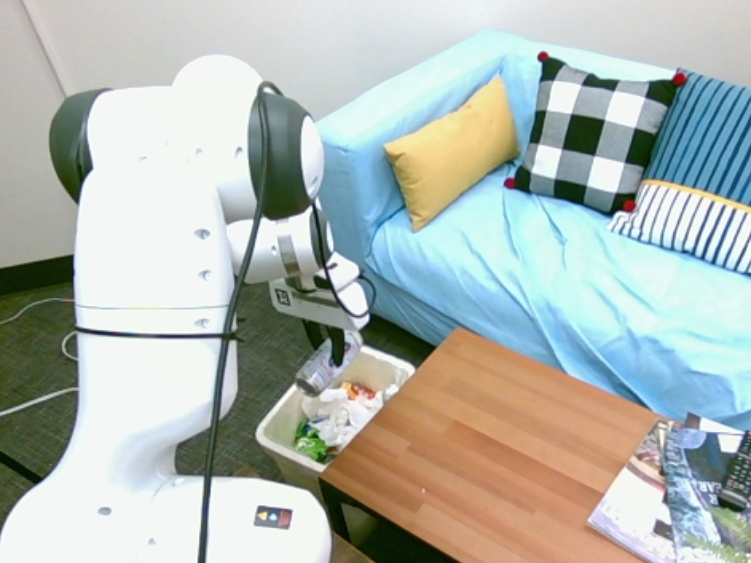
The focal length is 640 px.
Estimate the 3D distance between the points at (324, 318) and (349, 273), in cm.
10.2
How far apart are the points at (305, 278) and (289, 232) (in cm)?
13.1
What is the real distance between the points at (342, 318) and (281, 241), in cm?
19.5
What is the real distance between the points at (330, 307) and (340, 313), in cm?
2.1
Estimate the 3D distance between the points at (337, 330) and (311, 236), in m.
0.240
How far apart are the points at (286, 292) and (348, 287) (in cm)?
14.2
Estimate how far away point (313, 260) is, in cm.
92.3
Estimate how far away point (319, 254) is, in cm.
91.9
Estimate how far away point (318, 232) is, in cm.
91.1
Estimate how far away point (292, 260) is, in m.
0.915
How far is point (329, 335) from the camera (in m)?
1.119
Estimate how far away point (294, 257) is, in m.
0.913
